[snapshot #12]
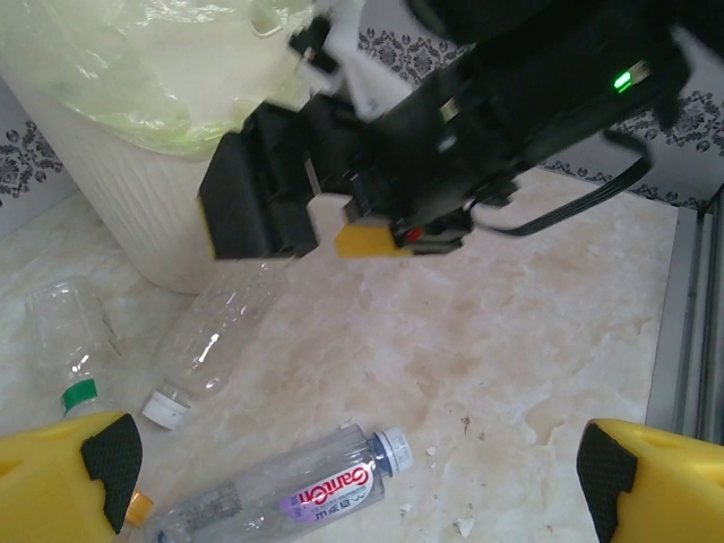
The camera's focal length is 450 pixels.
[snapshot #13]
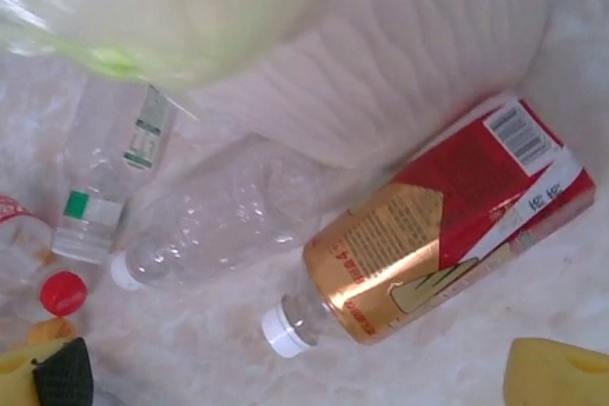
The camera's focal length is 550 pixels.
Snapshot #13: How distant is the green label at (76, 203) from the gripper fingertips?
roughly 0.339 meters
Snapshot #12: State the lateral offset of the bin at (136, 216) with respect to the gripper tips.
0.189 meters to the left, approximately.
